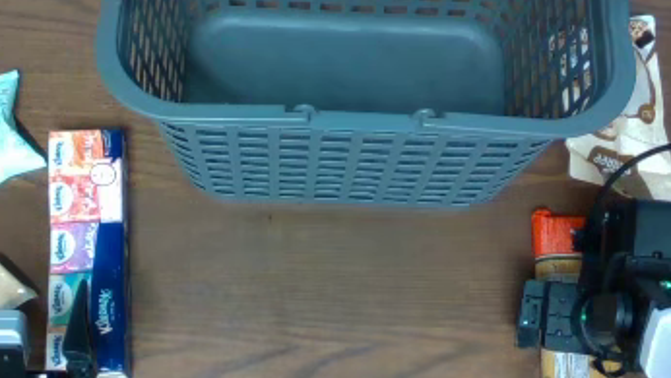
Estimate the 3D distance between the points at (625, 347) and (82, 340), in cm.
42.1
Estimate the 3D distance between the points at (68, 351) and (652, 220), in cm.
47.8
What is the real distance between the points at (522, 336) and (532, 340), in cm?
1.0
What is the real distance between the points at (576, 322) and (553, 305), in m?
0.03
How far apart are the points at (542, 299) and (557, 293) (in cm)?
2.3
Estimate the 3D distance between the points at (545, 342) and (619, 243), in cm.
13.4
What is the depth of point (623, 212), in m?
0.74
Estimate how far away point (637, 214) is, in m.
0.71
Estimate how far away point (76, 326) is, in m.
0.72
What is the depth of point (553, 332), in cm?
82.9
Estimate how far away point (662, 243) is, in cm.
71.2
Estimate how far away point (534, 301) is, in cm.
85.2
